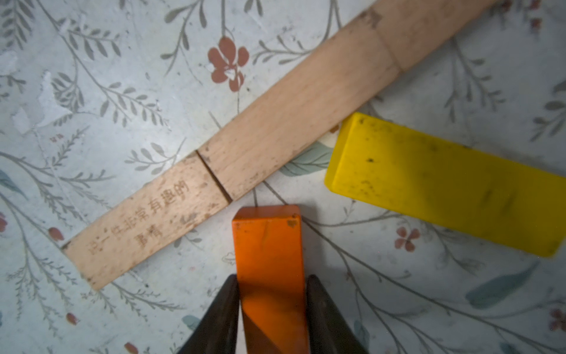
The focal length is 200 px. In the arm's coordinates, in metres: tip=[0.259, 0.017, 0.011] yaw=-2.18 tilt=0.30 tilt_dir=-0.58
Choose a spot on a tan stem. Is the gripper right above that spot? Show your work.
Tan stem: pixel (276, 122)
Spot straight below the gripper: (275, 286)
Offset right in the image ≈ 0.000 m
Offset up in the image ≈ 0.070 m
Image right, in the arm's axes = (cos(yaw), sin(yaw)) = (cos(-2.18), sin(-2.18)) = (-0.572, -0.820)
Image up, in the arm's axes = (-sin(yaw), cos(yaw)) = (0.820, -0.572)
Move = offset right × image right + offset up × image up = 0.000 × (-0.572, -0.820) + 0.070 × (0.820, -0.572) = (0.057, -0.040) m
New position = tip + move = (0.259, 0.017) + (0.057, -0.040) = (0.316, -0.023) m
Distance to move = √(0.057² + (-0.040)²) = 0.070 m
Lined up (within 0.02 m)? 0.070 ≥ 0.02, so no
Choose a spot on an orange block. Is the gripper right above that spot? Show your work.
Orange block: pixel (266, 242)
Spot straight below the gripper: (275, 286)
Offset right in the image ≈ -0.005 m
Offset up in the image ≈ 0.026 m
Image right, in the arm's axes = (cos(yaw), sin(yaw)) = (cos(-2.18), sin(-2.18)) = (-0.572, -0.820)
Image up, in the arm's axes = (-sin(yaw), cos(yaw)) = (0.820, -0.572)
Move = offset right × image right + offset up × image up = -0.005 × (-0.572, -0.820) + 0.026 × (0.820, -0.572) = (0.024, -0.011) m
New position = tip + move = (0.259, 0.017) + (0.024, -0.011) = (0.283, 0.006) m
Distance to move = √(0.024² + (-0.011)²) = 0.026 m
Lined up (within 0.02 m)? 0.026 ≥ 0.02, so no
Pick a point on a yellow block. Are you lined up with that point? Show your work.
Yellow block: pixel (444, 183)
Spot straight below the gripper: (275, 286)
Offset right in the image ≈ 0.063 m
Offset up in the image ≈ 0.050 m
Image right, in the arm's axes = (cos(yaw), sin(yaw)) = (cos(-2.18), sin(-2.18)) = (-0.572, -0.820)
Image up, in the arm's axes = (-sin(yaw), cos(yaw)) = (0.820, -0.572)
Move = offset right × image right + offset up × image up = 0.063 × (-0.572, -0.820) + 0.050 × (0.820, -0.572) = (0.005, -0.080) m
New position = tip + move = (0.259, 0.017) + (0.005, -0.080) = (0.264, -0.063) m
Distance to move = √(0.005² + (-0.080)²) = 0.080 m
Lined up (within 0.02 m)? 0.080 ≥ 0.02, so no
